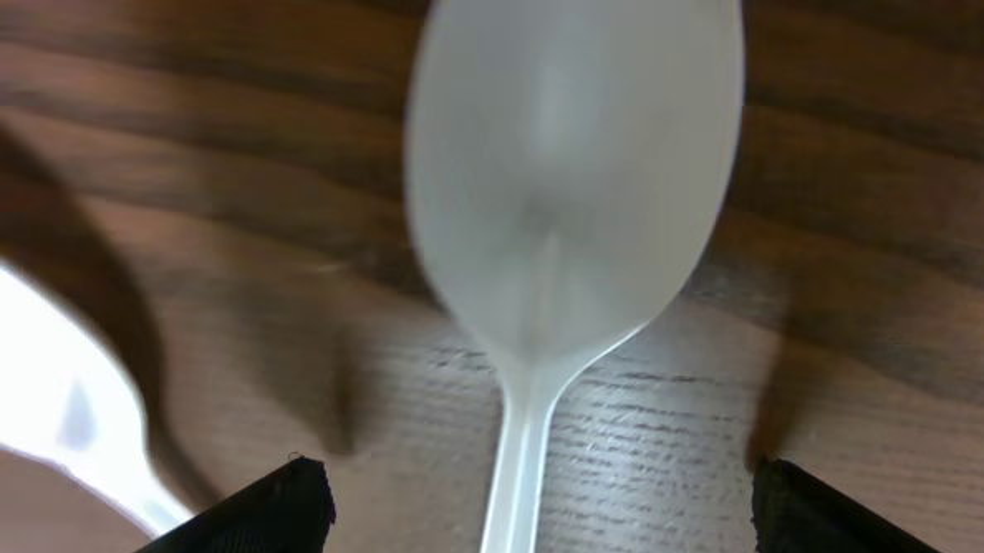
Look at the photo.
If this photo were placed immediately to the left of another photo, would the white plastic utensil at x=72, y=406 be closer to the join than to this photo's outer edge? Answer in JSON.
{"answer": "no"}

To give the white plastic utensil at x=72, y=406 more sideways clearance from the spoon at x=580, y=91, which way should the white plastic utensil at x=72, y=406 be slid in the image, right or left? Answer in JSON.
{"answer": "left"}

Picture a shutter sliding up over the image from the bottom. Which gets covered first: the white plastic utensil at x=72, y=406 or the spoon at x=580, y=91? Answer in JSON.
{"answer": "the white plastic utensil"}

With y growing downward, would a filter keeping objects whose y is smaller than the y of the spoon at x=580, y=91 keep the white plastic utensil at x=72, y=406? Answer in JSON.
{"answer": "no"}

